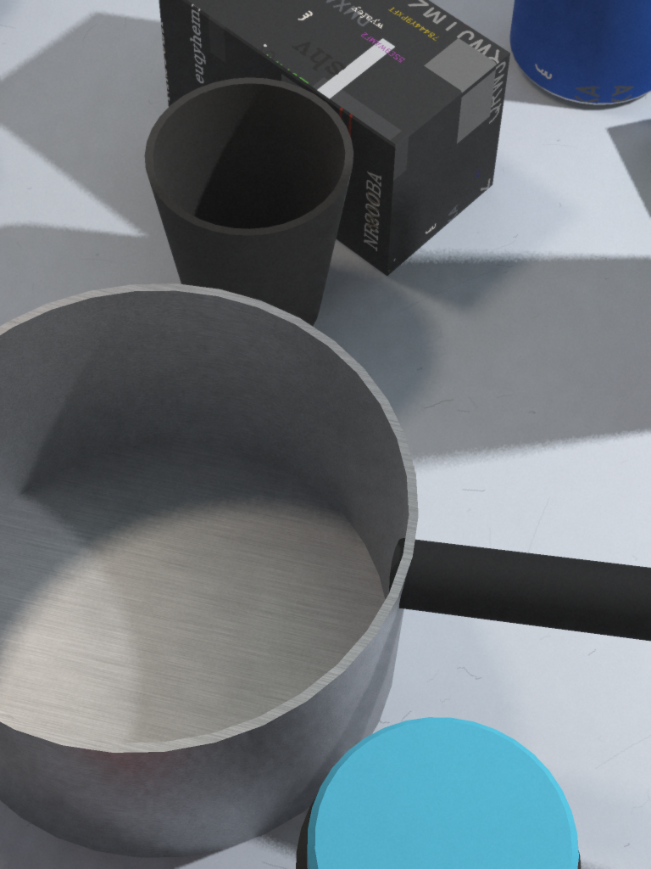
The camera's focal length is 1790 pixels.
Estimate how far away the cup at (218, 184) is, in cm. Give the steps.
Real size ≈ 7.2 cm
Edge pixels: (145, 168), (340, 213)
Apparent size = √((340 - 145)² + (213 - 168)²) = 200 px
Distance = focal length · real size / apparent size = 1790 · 7.2 / 200 = 64.4 cm
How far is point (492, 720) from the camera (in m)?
0.624
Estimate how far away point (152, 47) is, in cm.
79.8
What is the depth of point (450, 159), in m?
0.707
